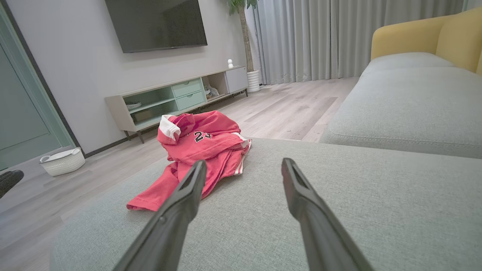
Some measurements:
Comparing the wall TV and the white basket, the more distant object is the wall TV.
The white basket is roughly 20 cm across.
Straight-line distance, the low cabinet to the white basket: 123 cm.
